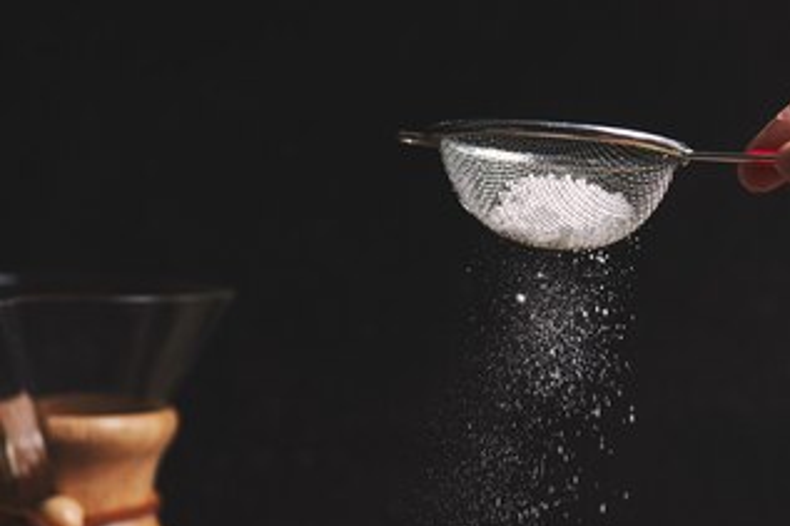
**distance from camera to the metal sieve at pixel 559,175 in millimeters?**
approximately 992 mm

